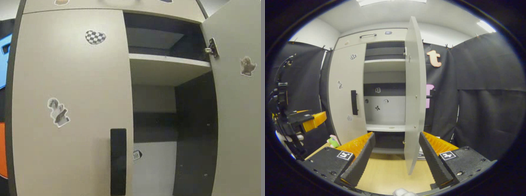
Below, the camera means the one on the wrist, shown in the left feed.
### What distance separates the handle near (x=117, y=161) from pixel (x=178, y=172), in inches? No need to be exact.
About 17 inches.

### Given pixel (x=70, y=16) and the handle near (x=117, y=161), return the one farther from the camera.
Pixel (x=70, y=16).

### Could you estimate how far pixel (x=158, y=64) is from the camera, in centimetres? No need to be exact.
About 45 centimetres.

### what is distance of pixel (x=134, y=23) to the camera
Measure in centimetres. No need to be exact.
About 49 centimetres.

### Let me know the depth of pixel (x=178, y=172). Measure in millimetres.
About 639 millimetres.

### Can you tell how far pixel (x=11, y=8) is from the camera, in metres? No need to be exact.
About 1.03 metres.

